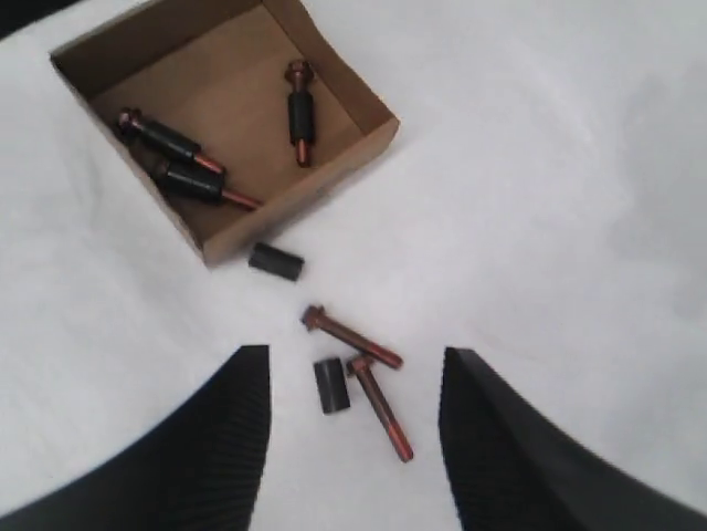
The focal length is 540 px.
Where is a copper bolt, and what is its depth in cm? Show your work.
Location: (315, 320)
Edges: (304, 313), (400, 357)
Size in the image = sqrt((400 - 304)^2 + (357 - 313)^2) = 106 px
Physical size: about 7.0 cm
Distance from the camera = focal length * physical size / size in the image = 540 * 7.0 / 106 = 35.7 cm
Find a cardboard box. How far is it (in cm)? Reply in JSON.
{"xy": [200, 63], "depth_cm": 37.3}
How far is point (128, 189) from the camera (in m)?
0.349
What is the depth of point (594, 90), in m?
0.435
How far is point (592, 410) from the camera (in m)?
0.379
